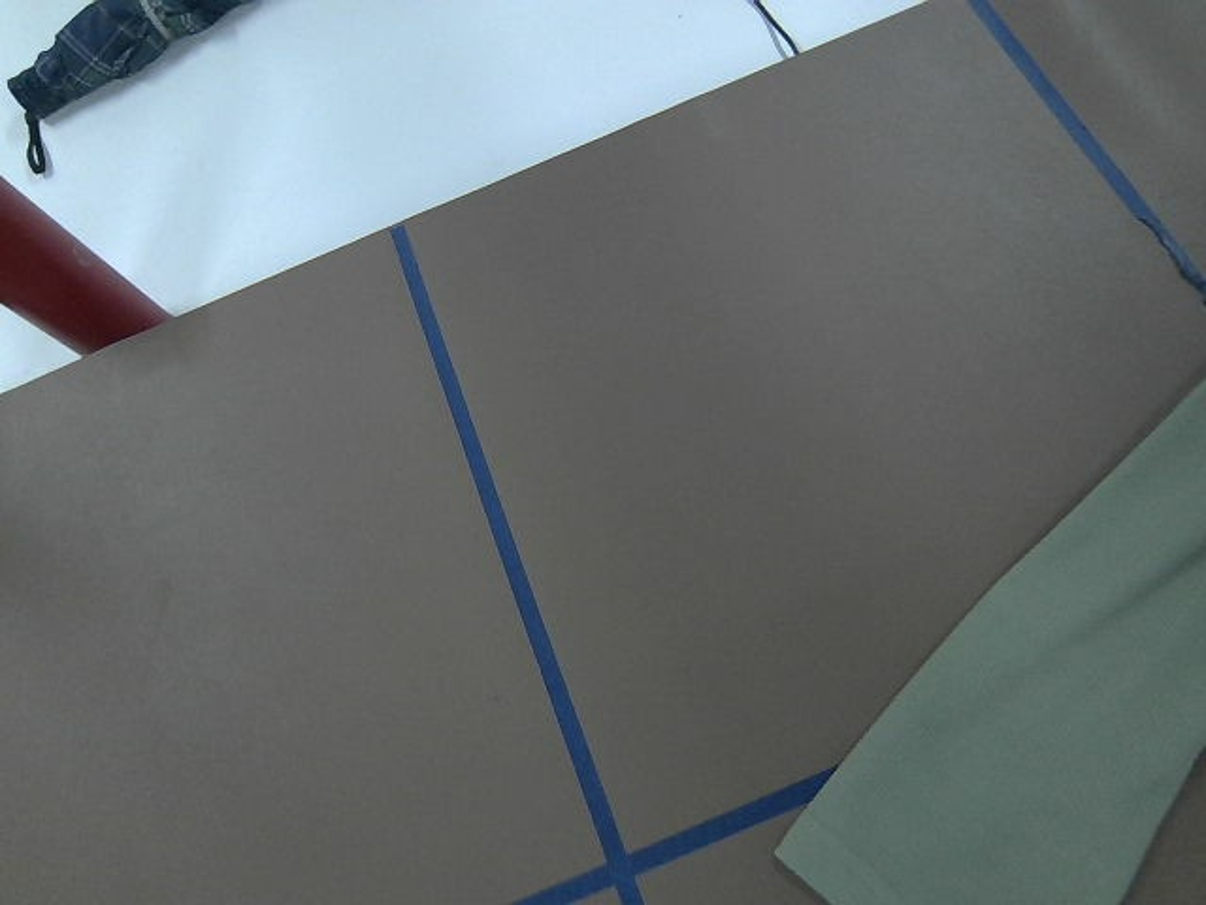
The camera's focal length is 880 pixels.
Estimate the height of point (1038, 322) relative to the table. 0 millimetres
